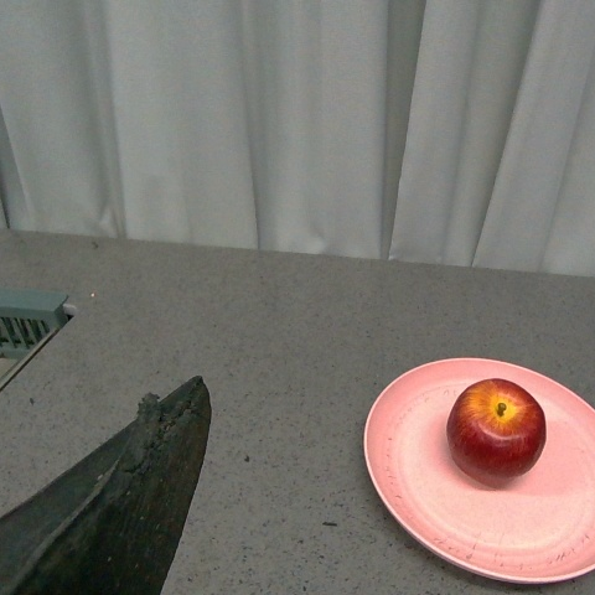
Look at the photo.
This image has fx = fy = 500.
Sideways bump of the apple with the gripper: leading edge is left or right, camera view?
A) left B) right
B
From the camera's view, which way would the apple have to be slid to move it toward the gripper, right or left?
A) left B) right
A
